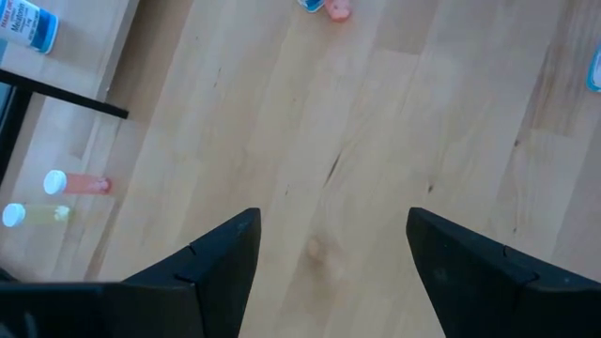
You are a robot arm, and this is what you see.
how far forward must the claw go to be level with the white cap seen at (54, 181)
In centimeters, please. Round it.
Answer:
21 cm.
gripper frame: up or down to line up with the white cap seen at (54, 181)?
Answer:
Down.
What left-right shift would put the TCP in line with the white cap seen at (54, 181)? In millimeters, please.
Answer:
Left: 284 mm.
